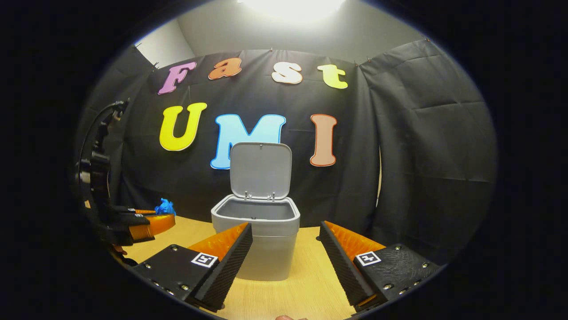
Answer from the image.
[INFO] the lid width: 193 mm
[INFO] the lid depth (from camera): 429 mm
[INFO] the bin at (257, 240) → the lid at (260, 170) length: 241 mm
